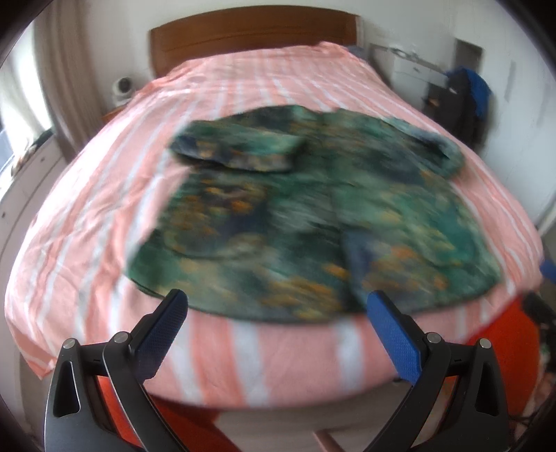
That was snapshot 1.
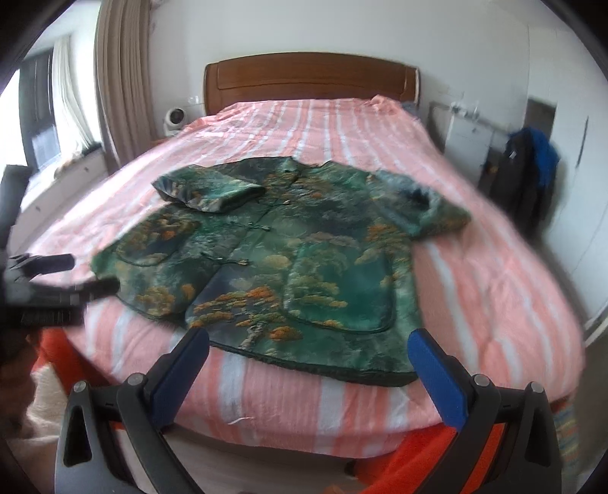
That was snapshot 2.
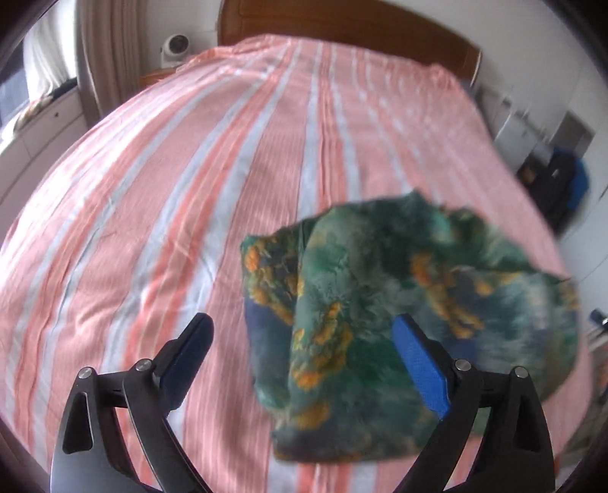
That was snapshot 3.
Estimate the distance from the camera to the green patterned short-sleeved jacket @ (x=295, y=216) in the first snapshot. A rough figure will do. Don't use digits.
Thirty-four centimetres

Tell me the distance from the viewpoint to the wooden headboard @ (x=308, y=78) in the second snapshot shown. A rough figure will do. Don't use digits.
One hundred forty-six centimetres

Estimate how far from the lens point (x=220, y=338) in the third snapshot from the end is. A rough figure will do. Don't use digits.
Twenty-five centimetres

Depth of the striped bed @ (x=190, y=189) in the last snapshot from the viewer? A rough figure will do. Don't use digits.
Thirty centimetres

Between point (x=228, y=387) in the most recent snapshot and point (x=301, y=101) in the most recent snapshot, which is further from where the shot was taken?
Point (x=301, y=101) in the most recent snapshot

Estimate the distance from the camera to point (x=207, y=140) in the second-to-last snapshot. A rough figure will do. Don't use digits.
One hundred one centimetres

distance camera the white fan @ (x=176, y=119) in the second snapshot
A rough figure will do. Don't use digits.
One hundred sixty-six centimetres

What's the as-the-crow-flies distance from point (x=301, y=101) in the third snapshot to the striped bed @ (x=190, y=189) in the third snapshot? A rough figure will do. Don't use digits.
Forty-six centimetres

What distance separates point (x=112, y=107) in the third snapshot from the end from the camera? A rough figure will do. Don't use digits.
One hundred thirty-nine centimetres

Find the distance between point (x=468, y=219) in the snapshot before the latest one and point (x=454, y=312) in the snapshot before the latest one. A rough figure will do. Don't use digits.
Twenty-eight centimetres

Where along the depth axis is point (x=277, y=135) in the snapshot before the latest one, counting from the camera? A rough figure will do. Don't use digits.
One hundred five centimetres

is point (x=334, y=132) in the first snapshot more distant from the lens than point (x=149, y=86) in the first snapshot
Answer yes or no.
No

